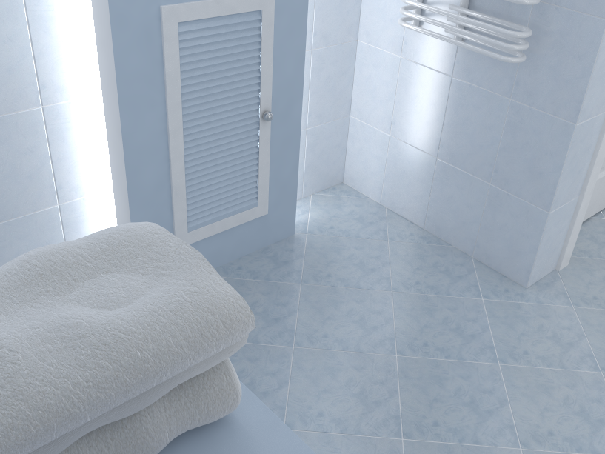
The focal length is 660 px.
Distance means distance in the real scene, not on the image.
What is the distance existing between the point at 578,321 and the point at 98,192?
5.64 ft

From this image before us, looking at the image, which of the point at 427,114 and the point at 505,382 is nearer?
the point at 505,382

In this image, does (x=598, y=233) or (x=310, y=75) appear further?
(x=598, y=233)

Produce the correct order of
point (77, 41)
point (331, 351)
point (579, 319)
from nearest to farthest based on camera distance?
point (77, 41)
point (331, 351)
point (579, 319)

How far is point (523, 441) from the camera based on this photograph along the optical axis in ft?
6.02

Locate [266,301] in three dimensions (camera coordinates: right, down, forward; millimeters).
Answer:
(-126, 259, 2298)

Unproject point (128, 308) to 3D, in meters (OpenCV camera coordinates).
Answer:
(-0.16, 0.07, 0.60)

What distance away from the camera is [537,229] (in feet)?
7.61

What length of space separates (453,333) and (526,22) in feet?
3.44

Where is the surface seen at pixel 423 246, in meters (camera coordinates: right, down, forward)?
(0.49, 0.08, 2.64)

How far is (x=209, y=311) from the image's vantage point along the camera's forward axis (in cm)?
61

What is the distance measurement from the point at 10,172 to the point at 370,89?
143 cm

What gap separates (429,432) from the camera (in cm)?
185

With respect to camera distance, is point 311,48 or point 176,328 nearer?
point 176,328

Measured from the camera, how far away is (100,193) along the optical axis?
7.25 feet

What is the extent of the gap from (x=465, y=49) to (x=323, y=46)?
570 mm

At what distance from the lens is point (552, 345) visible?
7.15ft

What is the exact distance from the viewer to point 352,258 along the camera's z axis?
2.54m

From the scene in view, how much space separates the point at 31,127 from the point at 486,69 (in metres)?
1.49

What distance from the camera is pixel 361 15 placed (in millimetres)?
2633

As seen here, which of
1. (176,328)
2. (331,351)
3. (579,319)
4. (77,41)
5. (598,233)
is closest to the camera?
(176,328)

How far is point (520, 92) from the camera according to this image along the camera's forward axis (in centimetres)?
220

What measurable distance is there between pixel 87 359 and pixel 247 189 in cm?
184
